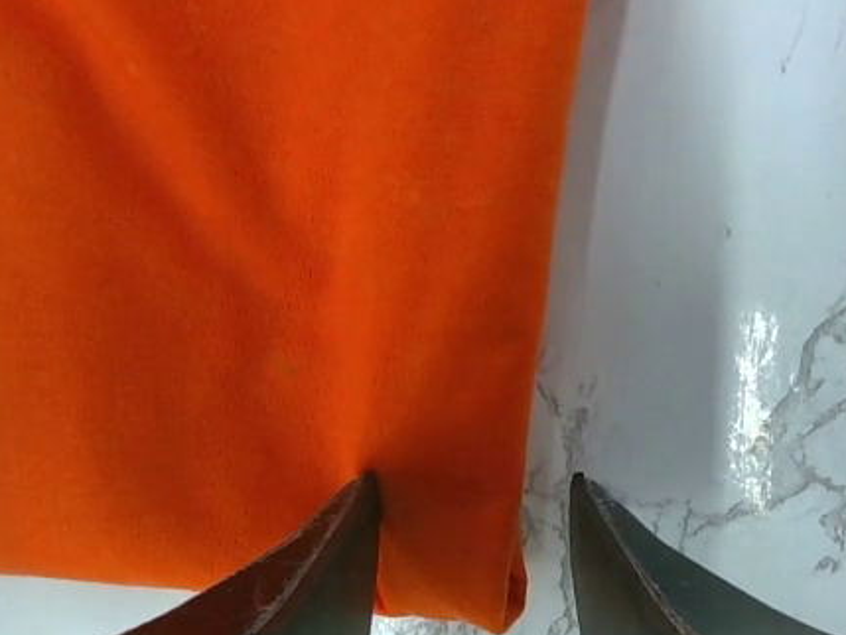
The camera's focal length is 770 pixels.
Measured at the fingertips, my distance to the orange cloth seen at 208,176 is eight centimetres.
